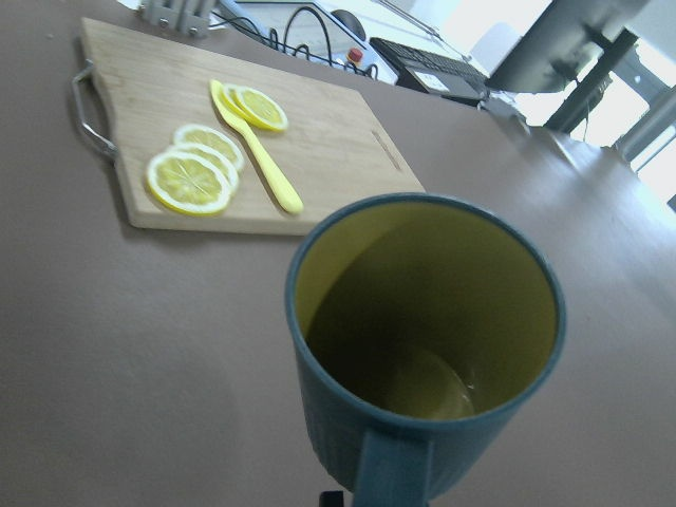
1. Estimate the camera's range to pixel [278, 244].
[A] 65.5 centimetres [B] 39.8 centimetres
B
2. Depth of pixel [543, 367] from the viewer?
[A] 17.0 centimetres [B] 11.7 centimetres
B
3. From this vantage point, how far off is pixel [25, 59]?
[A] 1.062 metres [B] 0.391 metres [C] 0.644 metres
B
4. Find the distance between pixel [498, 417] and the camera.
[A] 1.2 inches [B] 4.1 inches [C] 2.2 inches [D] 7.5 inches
B
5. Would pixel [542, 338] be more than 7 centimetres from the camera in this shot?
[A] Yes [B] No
A
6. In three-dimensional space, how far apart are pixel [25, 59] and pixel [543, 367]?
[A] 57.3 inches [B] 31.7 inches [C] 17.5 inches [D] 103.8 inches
C
